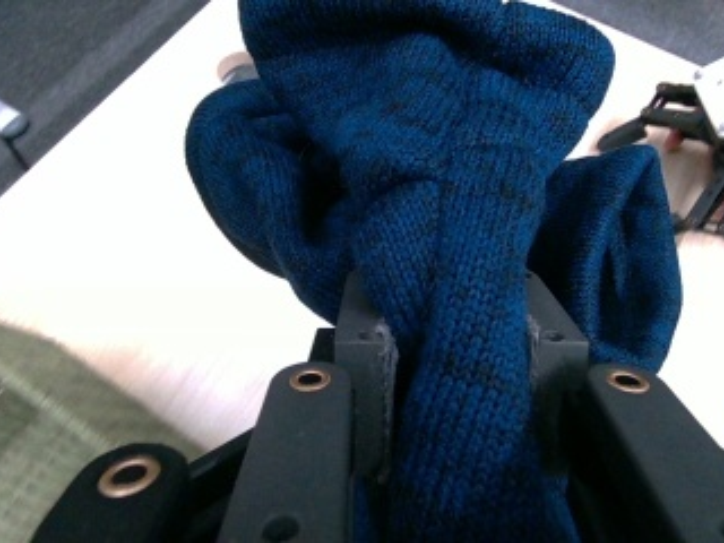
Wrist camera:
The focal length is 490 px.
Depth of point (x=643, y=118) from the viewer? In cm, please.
About 39.6 centimetres from the camera.
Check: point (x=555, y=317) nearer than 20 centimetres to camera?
Yes.
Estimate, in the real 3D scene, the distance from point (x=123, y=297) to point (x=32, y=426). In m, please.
That's roughly 0.107 metres.
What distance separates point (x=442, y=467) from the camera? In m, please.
Looks like 0.070 metres.
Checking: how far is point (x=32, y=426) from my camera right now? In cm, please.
Depth: 36.1 centimetres.
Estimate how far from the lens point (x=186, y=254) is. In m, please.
0.413 metres, roughly.
